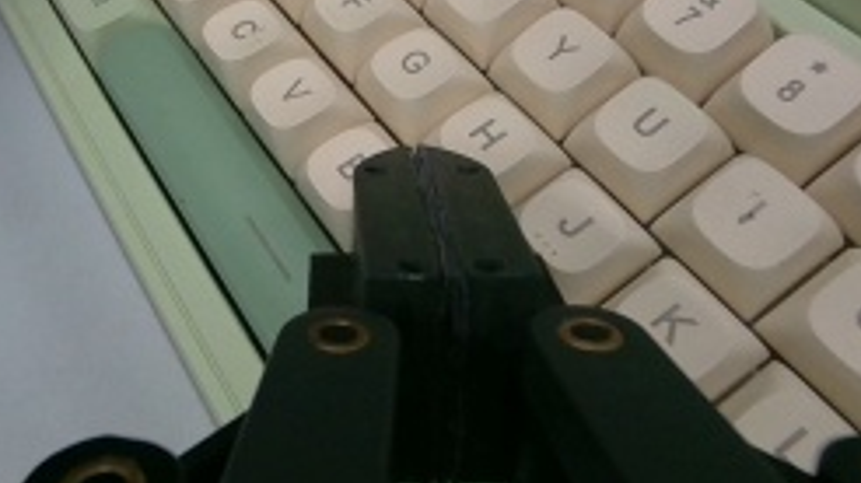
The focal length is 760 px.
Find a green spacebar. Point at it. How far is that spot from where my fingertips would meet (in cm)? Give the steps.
Where the fingertips would meet: pixel (408, 204), depth ≈ 11.2 cm
Green spacebar: pixel (250, 222), depth ≈ 12.1 cm
Forward = object depth − fingertip depth = 12.1 − 11.2 = 0.9 cm
Right of the fingertips ≈ -2.4 cm
Down from the fingertips ≈ 0.3 cm
Total distance = √(forward² + right² + down²) = √(0.9² + (-2.4)² + 0.3²) = 2.6 cm
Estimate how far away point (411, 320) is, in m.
0.072
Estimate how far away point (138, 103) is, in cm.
14.0
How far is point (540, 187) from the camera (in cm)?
11.3
